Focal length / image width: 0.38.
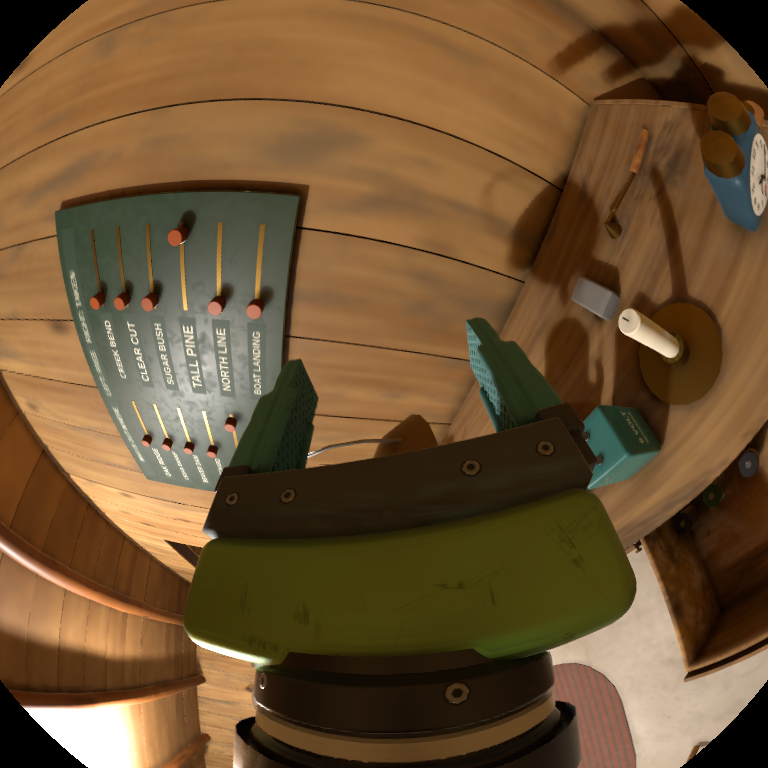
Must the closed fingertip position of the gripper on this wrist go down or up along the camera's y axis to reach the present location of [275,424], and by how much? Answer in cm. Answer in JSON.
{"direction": "down", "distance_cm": 2.8}

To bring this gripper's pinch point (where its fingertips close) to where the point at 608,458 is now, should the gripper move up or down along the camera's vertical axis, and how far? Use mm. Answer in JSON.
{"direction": "down", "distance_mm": 83}

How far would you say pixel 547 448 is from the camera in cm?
5.7

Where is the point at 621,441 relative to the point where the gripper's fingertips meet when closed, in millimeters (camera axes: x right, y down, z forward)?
(219, 65, 52)

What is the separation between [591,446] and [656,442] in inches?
3.76

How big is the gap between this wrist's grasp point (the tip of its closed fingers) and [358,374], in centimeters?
45.8

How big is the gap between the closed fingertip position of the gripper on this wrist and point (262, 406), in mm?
68

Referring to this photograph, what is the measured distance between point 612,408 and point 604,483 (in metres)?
0.079

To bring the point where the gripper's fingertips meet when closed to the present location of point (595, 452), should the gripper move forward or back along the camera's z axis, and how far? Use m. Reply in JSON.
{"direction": "forward", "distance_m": 0.079}

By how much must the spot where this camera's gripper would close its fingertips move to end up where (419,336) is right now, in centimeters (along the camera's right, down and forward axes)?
(6.8, -8.1, 41.3)

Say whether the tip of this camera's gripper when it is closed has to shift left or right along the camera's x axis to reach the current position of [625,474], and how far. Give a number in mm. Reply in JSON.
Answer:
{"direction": "right", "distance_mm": 264}

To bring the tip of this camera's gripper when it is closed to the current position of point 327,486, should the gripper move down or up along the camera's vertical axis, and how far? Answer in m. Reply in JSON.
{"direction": "down", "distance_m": 0.036}

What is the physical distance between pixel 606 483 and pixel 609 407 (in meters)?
0.081

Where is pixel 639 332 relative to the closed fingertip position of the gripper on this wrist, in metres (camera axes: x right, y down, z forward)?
(0.194, -0.027, 0.008)

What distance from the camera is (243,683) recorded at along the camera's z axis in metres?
1.674

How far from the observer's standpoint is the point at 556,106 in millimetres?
272

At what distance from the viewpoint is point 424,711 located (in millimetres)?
20

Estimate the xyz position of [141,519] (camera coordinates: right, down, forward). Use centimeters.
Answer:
(-124.0, 69.3, 101.5)

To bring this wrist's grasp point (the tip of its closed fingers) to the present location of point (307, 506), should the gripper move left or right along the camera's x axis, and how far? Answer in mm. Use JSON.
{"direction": "left", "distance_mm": 19}

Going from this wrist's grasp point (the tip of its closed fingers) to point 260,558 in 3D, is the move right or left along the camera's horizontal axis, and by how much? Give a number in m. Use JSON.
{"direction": "left", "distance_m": 0.028}
